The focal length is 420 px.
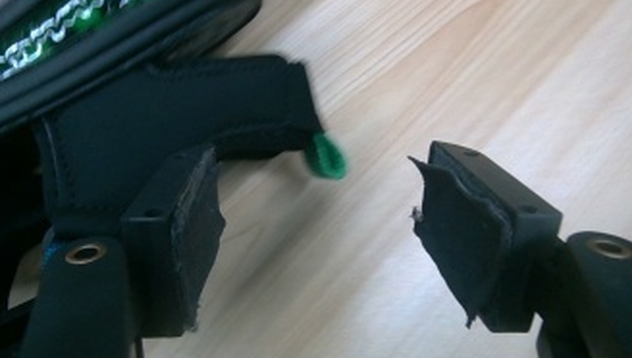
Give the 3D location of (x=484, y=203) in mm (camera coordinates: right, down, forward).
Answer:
(33, 5, 84)

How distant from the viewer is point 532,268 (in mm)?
79

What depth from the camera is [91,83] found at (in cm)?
10.9

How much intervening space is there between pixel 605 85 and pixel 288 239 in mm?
149

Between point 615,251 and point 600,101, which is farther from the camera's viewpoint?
point 600,101

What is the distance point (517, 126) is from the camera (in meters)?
0.175

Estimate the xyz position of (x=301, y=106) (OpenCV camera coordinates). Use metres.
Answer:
(-0.005, -0.023, 0.133)

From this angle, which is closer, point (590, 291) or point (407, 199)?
point (590, 291)

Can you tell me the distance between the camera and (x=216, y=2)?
11.5cm

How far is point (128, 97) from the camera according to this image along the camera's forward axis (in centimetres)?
11.4

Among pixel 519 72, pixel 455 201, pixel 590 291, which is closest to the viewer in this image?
pixel 590 291

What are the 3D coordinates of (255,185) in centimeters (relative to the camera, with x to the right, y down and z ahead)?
(-2.3, 0.3, 15.9)

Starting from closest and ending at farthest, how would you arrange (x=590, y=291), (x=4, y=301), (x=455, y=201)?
1. (x=590, y=291)
2. (x=455, y=201)
3. (x=4, y=301)

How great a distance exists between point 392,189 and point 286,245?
46mm

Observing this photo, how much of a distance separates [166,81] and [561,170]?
153mm

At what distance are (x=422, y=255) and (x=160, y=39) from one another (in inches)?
4.58

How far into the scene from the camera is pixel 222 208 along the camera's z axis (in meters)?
0.156

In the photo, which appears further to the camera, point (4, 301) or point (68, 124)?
point (4, 301)

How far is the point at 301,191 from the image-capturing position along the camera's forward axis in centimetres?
16.1

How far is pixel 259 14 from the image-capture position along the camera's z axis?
17.4cm

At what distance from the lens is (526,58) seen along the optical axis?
182 mm

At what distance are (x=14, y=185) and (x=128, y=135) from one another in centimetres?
5.9

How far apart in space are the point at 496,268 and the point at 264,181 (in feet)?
0.320
